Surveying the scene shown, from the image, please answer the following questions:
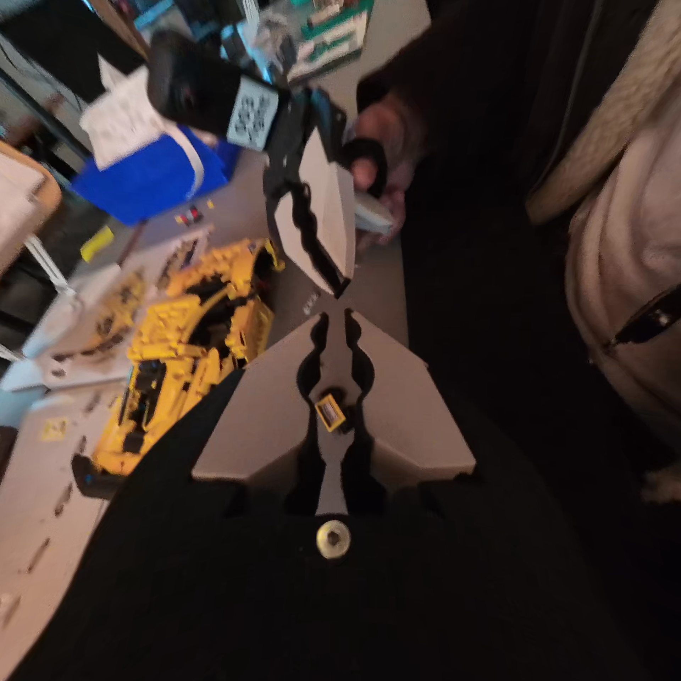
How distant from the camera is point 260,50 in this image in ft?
2.920

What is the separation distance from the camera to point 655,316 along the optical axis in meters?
0.155

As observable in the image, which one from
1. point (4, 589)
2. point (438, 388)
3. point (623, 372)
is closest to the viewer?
point (438, 388)

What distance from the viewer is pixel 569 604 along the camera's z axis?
45mm

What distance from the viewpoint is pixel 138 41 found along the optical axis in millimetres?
3146

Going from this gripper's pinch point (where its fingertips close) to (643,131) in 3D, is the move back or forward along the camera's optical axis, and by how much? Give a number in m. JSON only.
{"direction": "forward", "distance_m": 0.019}

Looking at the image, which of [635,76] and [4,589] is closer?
[635,76]

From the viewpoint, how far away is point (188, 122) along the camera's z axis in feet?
0.615

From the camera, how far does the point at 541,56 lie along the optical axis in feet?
0.586

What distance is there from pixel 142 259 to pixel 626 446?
624 mm

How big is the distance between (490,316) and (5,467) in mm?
569

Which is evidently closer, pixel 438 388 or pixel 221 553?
pixel 221 553

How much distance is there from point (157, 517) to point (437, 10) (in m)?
1.218

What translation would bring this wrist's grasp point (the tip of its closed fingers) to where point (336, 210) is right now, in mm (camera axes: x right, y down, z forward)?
(-2, -55, 0)

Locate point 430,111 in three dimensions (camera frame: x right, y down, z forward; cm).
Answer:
(6.7, -17.2, 21.4)

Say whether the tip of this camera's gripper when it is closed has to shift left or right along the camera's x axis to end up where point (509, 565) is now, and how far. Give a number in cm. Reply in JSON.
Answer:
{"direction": "right", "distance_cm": 2.8}

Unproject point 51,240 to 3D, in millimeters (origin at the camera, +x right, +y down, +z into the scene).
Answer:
(-2689, -931, 2663)

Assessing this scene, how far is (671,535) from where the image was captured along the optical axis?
0.125 metres

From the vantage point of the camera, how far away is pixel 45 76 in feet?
10.951

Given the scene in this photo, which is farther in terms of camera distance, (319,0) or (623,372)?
(319,0)

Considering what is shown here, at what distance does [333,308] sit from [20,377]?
0.522 metres

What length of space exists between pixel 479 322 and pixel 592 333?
0.079 metres

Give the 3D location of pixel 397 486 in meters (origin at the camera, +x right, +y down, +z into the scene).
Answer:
(0.014, 0.036, 0.070)

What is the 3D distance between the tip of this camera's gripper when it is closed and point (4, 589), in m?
0.397

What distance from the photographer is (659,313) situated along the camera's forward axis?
0.152m

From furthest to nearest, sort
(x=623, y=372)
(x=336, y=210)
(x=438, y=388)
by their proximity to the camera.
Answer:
1. (x=623, y=372)
2. (x=336, y=210)
3. (x=438, y=388)

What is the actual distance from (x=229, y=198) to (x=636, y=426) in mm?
553
